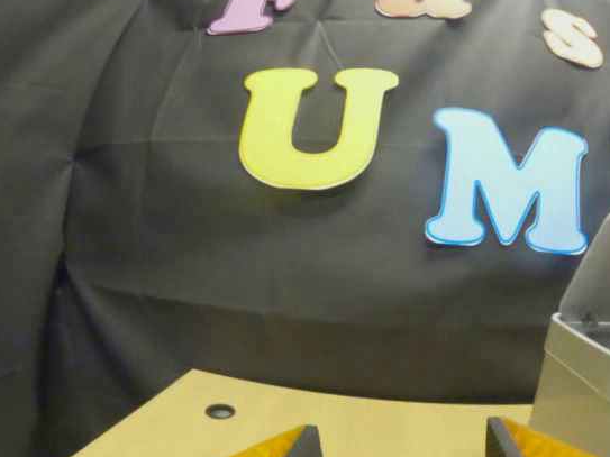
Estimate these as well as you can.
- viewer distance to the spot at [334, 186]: 72.7 cm
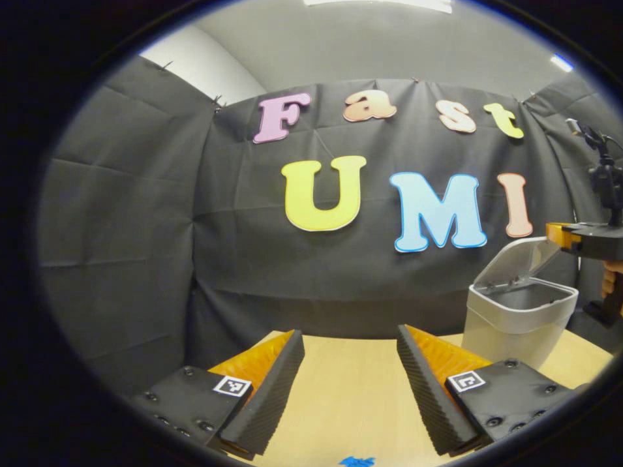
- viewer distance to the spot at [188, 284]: 90.6 cm
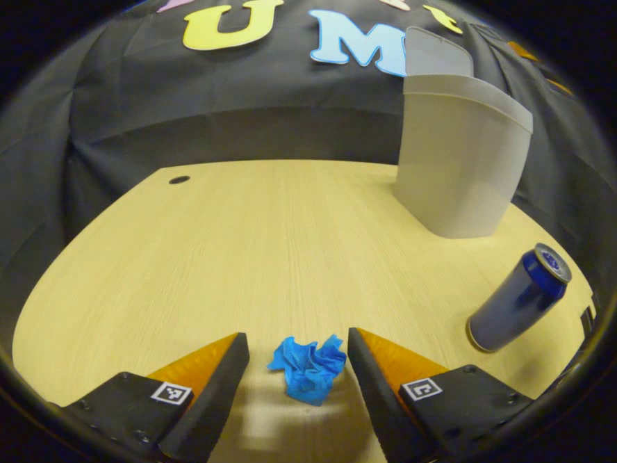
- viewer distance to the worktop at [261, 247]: 28.4 cm
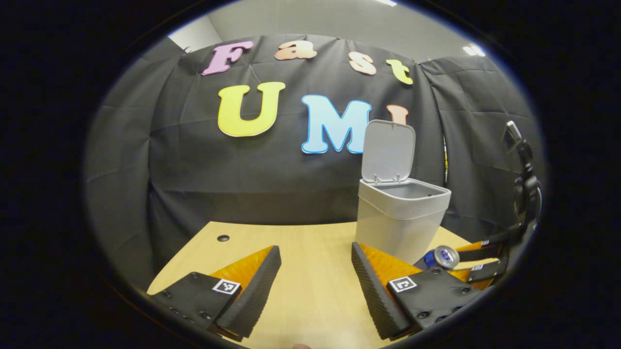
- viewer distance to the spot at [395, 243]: 28.9 cm
